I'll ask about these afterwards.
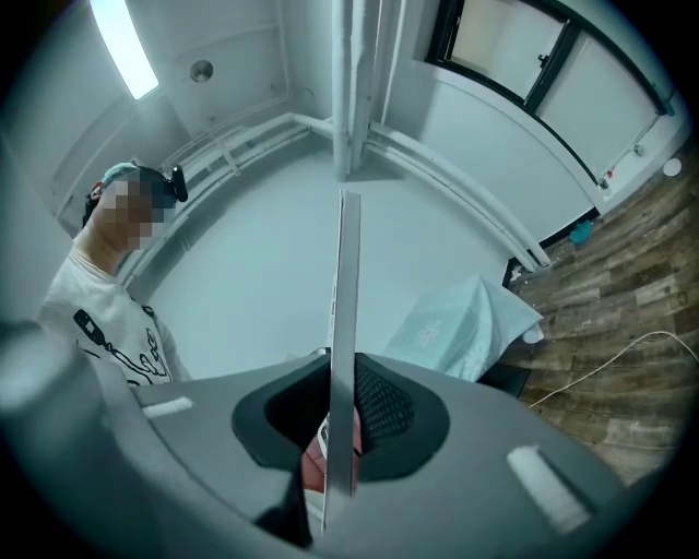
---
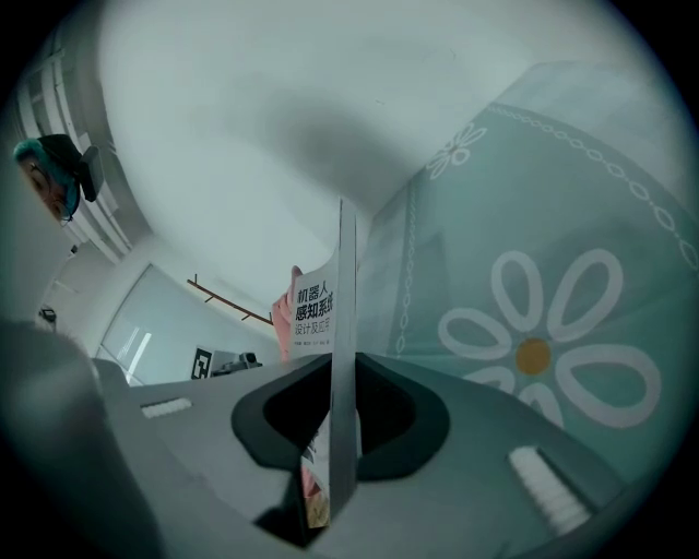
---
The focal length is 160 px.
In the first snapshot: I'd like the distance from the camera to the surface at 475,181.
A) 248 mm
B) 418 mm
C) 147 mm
B)
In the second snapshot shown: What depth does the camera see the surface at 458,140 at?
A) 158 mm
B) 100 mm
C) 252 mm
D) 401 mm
C)
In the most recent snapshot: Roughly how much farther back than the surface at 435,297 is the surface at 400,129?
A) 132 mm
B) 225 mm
A)
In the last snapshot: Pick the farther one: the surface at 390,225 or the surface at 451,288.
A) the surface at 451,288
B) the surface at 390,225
B)
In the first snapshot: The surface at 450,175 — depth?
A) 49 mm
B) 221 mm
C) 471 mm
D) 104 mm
C)
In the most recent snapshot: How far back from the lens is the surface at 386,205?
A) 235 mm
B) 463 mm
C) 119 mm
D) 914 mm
B)
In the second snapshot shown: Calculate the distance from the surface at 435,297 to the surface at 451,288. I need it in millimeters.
23 mm
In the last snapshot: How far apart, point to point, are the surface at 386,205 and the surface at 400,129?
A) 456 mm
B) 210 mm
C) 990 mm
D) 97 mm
B)
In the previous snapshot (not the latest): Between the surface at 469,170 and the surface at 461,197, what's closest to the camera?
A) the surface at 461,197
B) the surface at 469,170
B)
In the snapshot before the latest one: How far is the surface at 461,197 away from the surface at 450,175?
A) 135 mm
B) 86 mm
B)
